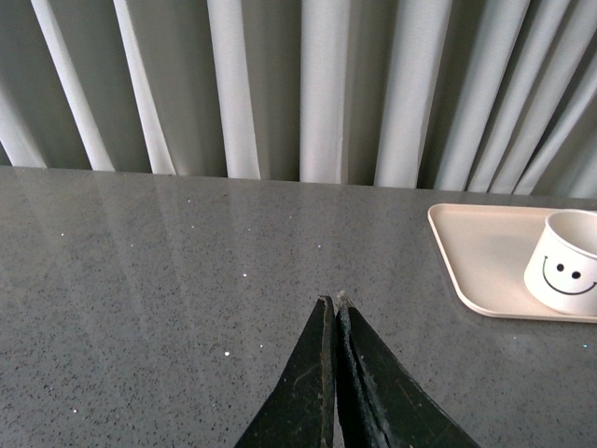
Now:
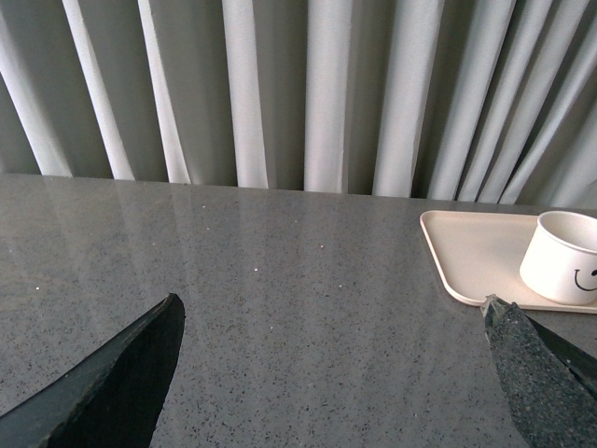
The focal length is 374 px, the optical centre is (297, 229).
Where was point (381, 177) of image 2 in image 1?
[384, 167]
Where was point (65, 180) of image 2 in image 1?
[39, 172]
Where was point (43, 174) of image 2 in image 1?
[14, 165]
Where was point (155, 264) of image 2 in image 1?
[132, 269]
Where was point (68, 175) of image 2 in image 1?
[42, 165]
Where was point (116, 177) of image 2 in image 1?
[94, 168]
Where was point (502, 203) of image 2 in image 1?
[517, 194]
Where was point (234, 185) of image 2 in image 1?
[223, 175]
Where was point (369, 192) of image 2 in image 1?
[371, 182]
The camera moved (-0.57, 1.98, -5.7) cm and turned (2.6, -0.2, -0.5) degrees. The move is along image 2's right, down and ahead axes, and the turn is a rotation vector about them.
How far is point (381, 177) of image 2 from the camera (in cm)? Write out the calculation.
Match in image 1: (384, 167)
Lens distortion: small
Corrected for the turn = (384, 167) rotated by (-2.6, 0.2, 0.5) degrees = (385, 185)
Disparity in y = 185 − 177 = 8 px, too small to triangulate
Depth by eye ≈ 69.2 cm
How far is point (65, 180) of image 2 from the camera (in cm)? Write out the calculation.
Match in image 1: (39, 172)
Lens distortion: small
Corrected for the turn = (39, 172) rotated by (-2.6, 0.2, 0.5) degrees = (43, 187)
Disparity in x = 43 − 65 = -22 px
Pixels from centre = 43 − 297 = -254 px
Depth = (focal length × move right − pixels from centre × move ahead) ÷ disparity = (374 × (-0.57) − (-254) × (-5.7)) ÷ (-22) = (-213.18 − 1447.8) ÷ (-22) = -1660.98 ÷ (-22) = 75.5 cm
